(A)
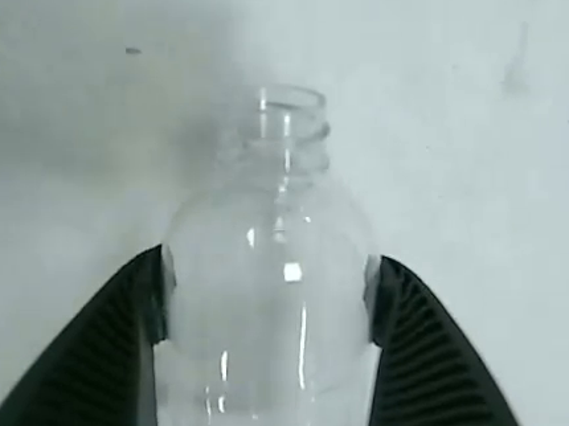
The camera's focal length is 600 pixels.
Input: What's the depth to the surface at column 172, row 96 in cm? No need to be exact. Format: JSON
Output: {"answer_cm": 15}
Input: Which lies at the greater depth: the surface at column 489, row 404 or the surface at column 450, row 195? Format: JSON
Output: {"answer": "surface at column 450, row 195"}
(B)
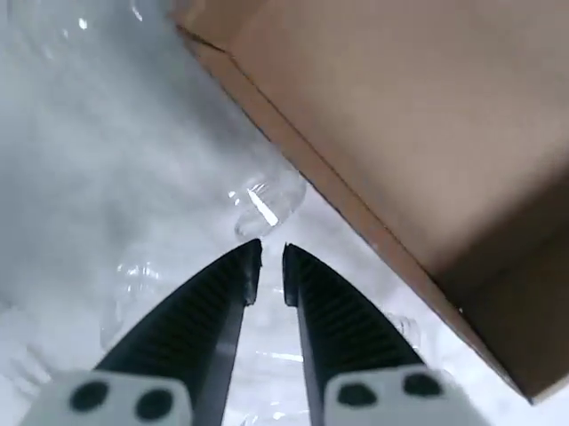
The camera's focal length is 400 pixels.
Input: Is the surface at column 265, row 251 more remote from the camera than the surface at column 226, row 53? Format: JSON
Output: {"answer": true}
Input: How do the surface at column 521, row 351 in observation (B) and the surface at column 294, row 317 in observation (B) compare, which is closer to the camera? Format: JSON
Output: {"answer": "surface at column 521, row 351 in observation (B)"}
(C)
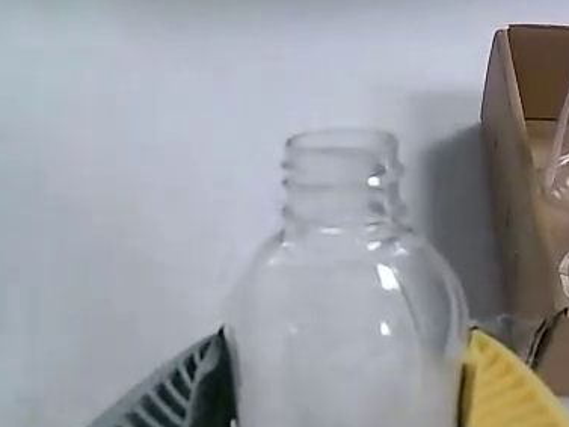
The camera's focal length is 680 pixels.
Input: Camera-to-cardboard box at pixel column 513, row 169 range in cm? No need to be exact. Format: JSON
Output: {"answer_cm": 26}
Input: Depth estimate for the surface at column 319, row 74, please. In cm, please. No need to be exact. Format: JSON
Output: {"answer_cm": 36}
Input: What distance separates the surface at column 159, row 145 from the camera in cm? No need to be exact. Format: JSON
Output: {"answer_cm": 33}
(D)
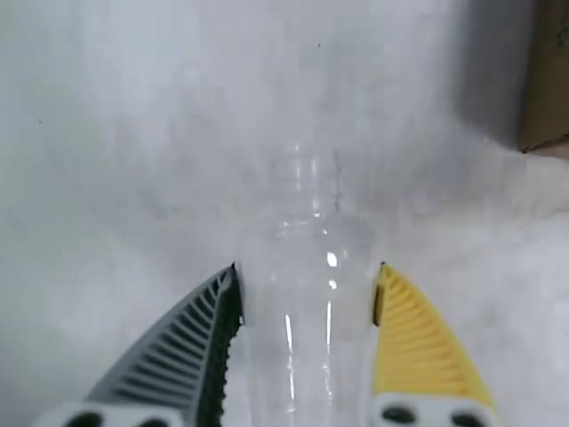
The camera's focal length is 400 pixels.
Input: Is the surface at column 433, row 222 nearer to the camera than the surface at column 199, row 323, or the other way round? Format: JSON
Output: {"answer": "surface at column 199, row 323"}
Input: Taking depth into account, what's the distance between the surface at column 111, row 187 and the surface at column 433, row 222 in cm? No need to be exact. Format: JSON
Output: {"answer_cm": 15}
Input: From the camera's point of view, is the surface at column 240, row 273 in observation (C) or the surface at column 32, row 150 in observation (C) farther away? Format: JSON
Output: {"answer": "surface at column 32, row 150 in observation (C)"}
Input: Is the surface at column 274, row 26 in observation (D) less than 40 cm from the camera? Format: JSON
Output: {"answer": true}
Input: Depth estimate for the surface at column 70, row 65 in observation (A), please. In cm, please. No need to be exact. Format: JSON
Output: {"answer_cm": 14}
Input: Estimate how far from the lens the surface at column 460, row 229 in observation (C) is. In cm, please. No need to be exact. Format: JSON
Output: {"answer_cm": 29}
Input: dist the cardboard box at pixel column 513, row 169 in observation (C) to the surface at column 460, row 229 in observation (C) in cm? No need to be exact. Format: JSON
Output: {"answer_cm": 4}
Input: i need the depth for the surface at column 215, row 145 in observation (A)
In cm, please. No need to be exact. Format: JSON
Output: {"answer_cm": 15}
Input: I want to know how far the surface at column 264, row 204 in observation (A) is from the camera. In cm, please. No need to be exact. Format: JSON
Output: {"answer_cm": 15}
